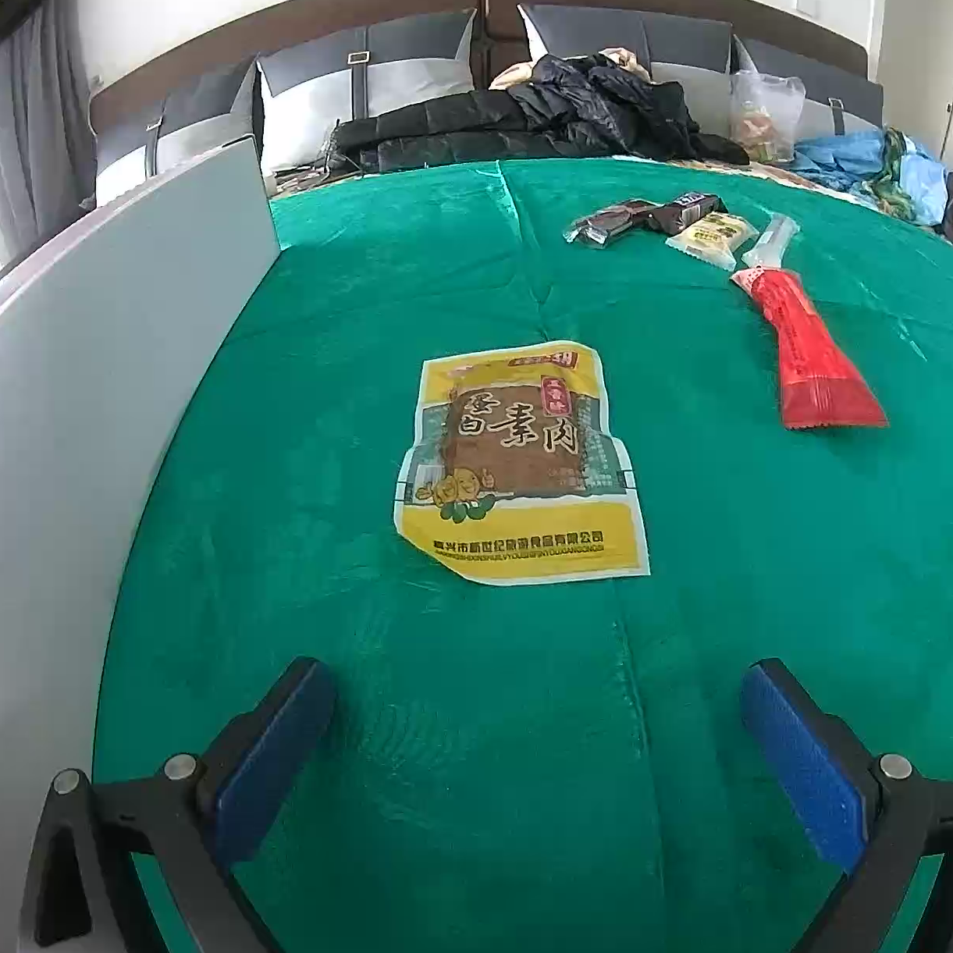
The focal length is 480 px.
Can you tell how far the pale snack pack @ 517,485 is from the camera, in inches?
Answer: 5.6 in
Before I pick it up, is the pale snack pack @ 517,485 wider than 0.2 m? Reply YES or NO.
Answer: NO
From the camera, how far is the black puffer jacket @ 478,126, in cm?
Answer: 68.2 cm
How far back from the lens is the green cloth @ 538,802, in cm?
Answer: 9.3 cm
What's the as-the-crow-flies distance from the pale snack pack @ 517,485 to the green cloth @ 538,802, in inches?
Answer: 3.5 in
